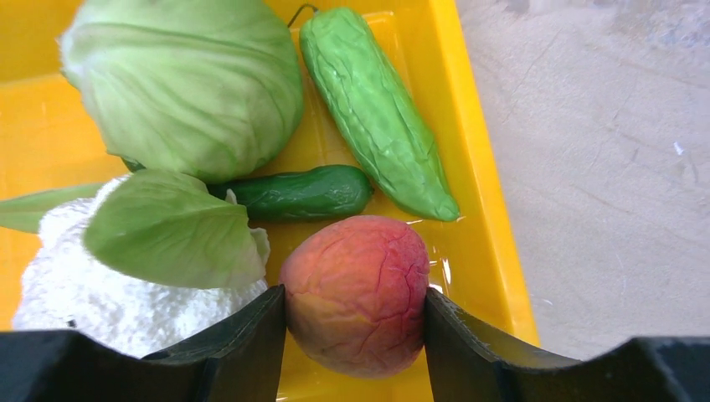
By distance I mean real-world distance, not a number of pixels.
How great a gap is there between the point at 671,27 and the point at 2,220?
0.386m

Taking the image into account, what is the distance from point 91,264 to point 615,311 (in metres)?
0.258

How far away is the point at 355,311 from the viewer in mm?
112

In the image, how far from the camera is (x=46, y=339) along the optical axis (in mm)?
36

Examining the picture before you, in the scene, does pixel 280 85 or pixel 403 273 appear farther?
pixel 280 85

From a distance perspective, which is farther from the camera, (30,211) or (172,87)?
(30,211)

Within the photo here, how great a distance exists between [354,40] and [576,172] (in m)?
0.151

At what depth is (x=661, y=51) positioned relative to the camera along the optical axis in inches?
8.93

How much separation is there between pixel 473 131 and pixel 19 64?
0.260 m

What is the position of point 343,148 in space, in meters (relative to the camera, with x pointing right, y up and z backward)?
(-0.011, 0.034, -0.216)

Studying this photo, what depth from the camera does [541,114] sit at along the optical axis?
222 mm

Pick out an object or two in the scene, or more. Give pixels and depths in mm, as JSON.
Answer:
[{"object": "yellow tray", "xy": [484, 210], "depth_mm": 154}, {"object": "orange-red fruit", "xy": [355, 280], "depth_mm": 115}]

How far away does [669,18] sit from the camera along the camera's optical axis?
0.230 meters

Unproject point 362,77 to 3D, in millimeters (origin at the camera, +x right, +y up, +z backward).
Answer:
(0, 63, -179)

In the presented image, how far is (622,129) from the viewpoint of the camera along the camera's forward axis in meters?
0.221

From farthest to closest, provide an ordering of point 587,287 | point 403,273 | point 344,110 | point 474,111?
1. point 587,287
2. point 344,110
3. point 474,111
4. point 403,273

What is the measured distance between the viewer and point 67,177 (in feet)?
0.714

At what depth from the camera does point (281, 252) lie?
0.210m
